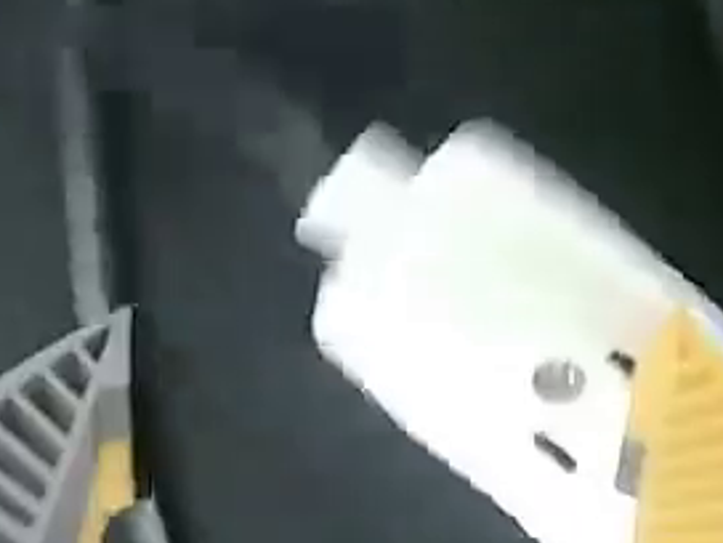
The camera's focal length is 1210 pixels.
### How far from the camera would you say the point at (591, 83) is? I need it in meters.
Close to 0.134 m.

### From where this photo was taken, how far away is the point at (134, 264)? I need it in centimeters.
Approximately 14.8 cm.

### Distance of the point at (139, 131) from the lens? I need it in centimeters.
14.3 cm, roughly.

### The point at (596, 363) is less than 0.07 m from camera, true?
No

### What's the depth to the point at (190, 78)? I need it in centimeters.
I'd say 14.1 cm.

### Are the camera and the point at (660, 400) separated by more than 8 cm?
Yes

